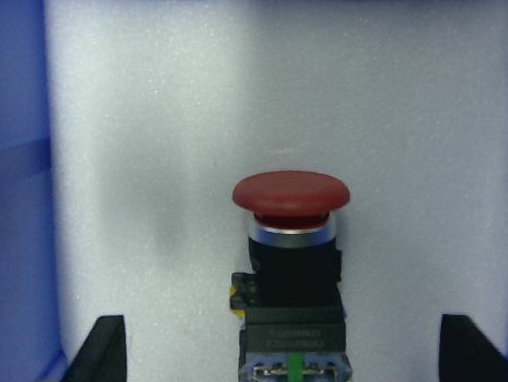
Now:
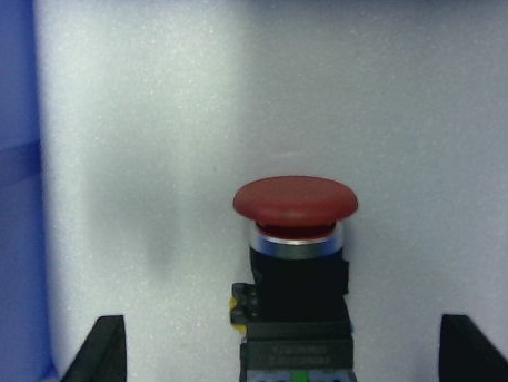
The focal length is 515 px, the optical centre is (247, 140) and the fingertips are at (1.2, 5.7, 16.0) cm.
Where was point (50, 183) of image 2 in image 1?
[59, 178]
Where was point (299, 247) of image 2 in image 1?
[294, 237]
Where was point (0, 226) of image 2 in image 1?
[12, 218]
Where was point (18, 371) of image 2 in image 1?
[27, 357]
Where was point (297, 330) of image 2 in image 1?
[292, 315]
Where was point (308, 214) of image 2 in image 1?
[303, 205]
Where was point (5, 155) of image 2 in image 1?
[15, 151]
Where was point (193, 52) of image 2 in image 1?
[195, 54]
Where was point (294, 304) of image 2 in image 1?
[290, 290]
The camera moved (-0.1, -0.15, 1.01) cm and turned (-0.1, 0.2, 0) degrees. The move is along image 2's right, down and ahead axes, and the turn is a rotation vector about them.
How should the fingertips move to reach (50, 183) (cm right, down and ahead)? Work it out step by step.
In image 1: (59, 178)
Lens distortion: small
With the camera's turn undone = (59, 178) rotated by (0.1, -0.2, 0) degrees = (57, 177)
Shift in x = 57 − 50 = 7 px, too small to triangulate
Depth ≈ 18.1 cm
Right of the camera = (x − centre x) × depth / focal length = (50 − 247) × 18.1 / 515 = -6.9 cm
Down from the camera = (y − centre y) × depth / focal length = (183 − 140) × 18.1 / 515 = 1.5 cm
Offset = (right, down, depth) − fingertips = (-6.9, 1.5, 18.1) − (1.2, 5.7, 16.0) = (-8.1, -4.2, 2.1) cm
Between the fingers? no
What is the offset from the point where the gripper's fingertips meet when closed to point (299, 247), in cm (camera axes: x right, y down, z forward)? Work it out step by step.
In image 1: (294, 237)
Lens distortion: small
With the camera's turn undone = (294, 237) rotated by (0.1, -0.2, 0) degrees = (292, 236)
Shift in y = 236 − 247 = -11 px
Pixels from centre = 236 − 140 = 96 px
Depth = (focal length × move down − pixels from centre × move ahead) / shift = (515 × (-0.15) − 96 × 1.01) / (-11) = (-77.25 − 96.96) / (-11) = -174.21 / (-11) = 15.8 cm
Right of the camera = (x − centre x) × depth / focal length = (299 − 247) × 15.8 / 515 = 1.6 cm
Down from the camera = (y − centre y) × depth / focal length = (247 − 140) × 15.8 / 515 = 3.3 cm
Offset = (right, down, depth) − fingertips = (1.6, 3.3, 15.8) − (1.2, 5.7, 16.0) = (0.4, -2.4, -0.2) cm
Between the fingers? no
